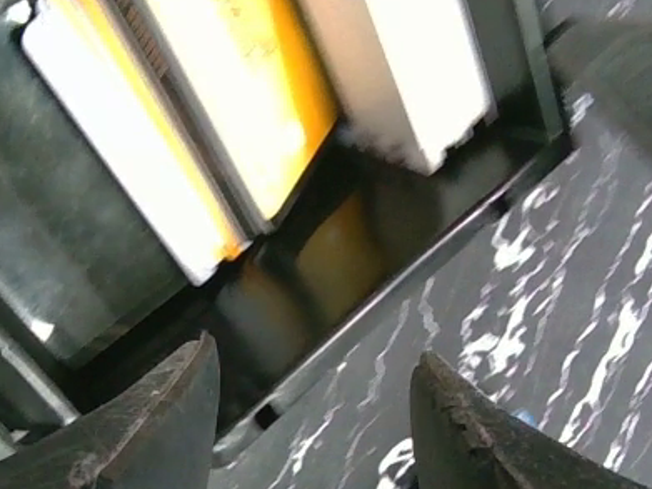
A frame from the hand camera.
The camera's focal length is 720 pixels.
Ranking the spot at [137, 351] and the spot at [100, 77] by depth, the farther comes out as the spot at [137, 351].
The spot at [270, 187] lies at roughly 8.8 inches from the camera.
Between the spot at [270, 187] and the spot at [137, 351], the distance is 2.6 inches.
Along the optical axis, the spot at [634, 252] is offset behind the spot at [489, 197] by 7.7 inches.
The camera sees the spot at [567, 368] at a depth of 15.7 inches.
